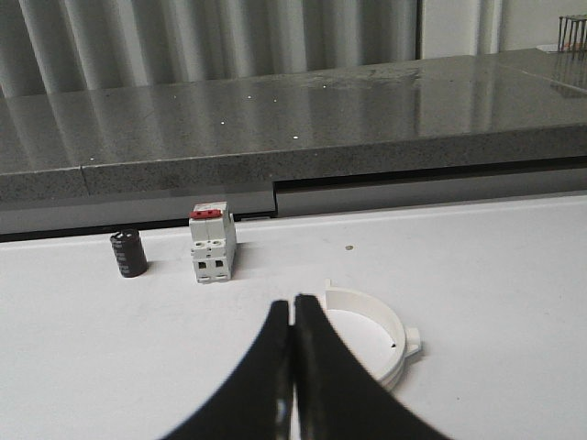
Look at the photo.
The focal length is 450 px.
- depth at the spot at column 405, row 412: 6.7 cm
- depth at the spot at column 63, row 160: 58.5 cm
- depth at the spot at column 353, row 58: 105.5 cm
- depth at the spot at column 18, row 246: 59.6 cm
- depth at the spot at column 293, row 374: 9.3 cm
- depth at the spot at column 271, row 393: 7.2 cm
